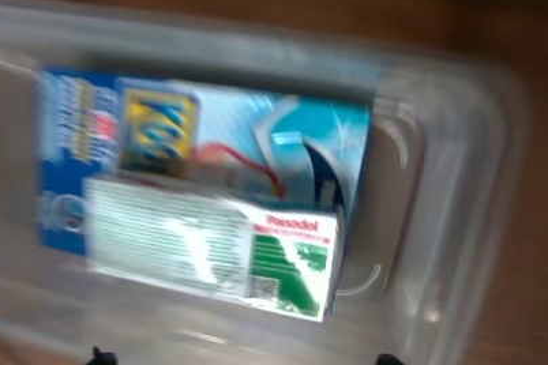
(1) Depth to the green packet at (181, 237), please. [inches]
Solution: Around 7.7 in.
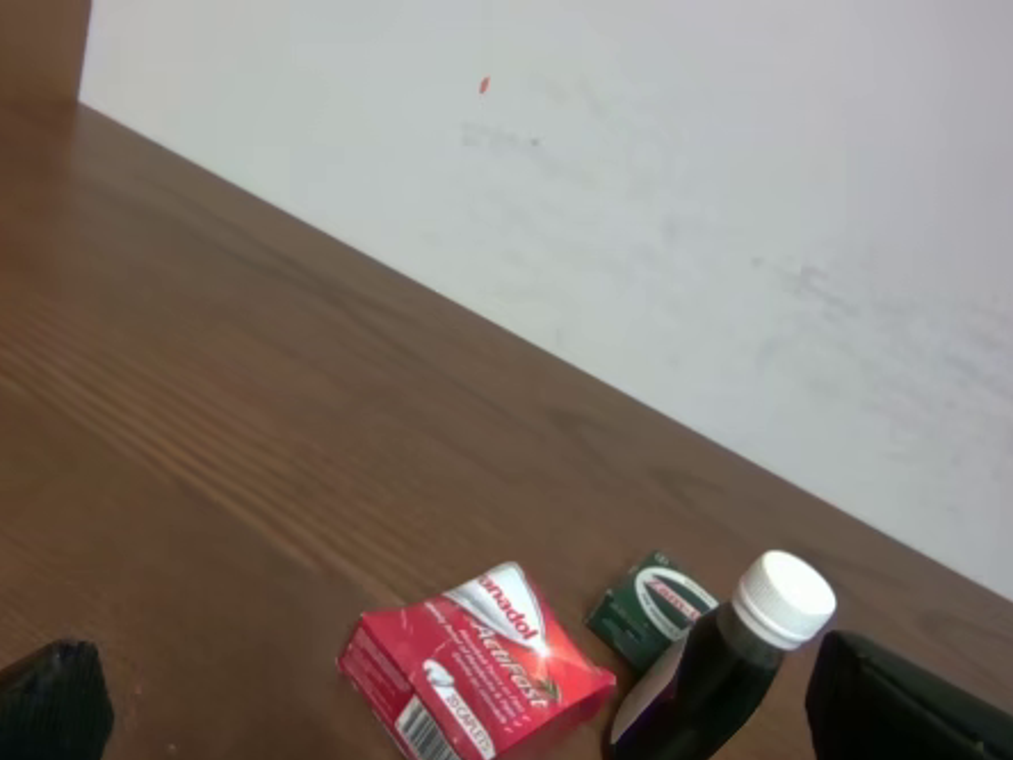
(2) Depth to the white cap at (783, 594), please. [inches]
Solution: Around 10.1 in.
